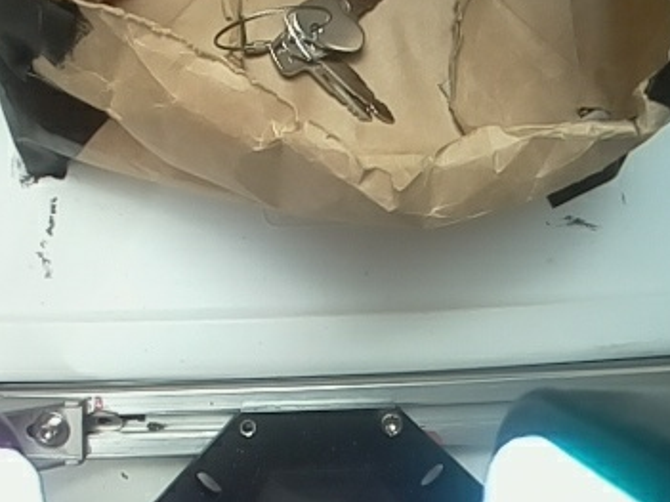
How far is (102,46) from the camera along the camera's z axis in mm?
155

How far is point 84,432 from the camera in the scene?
0.265m

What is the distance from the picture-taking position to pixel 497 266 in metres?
0.286

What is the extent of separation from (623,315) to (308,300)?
0.451 ft

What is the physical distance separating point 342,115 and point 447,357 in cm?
11.6

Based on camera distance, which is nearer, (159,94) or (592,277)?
(159,94)

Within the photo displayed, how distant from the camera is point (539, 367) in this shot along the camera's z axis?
0.948ft

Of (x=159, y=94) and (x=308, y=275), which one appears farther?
(x=308, y=275)

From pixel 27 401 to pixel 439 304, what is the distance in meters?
0.187

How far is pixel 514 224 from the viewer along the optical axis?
0.943ft

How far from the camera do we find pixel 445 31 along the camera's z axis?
0.292 meters

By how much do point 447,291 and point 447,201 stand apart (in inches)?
4.54

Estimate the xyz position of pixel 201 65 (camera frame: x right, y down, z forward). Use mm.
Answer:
(-33, -47, 156)

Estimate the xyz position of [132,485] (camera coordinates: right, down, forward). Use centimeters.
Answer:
(-8.7, 10.3, 26.8)

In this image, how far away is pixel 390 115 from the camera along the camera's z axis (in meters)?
0.287

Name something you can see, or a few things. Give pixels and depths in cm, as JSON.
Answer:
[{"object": "silver keys", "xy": [315, 37], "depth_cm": 27.6}, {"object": "bag", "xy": [420, 170], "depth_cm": 16.9}, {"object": "white board", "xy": [327, 277], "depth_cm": 27.8}]

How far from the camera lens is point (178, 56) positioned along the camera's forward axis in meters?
0.155
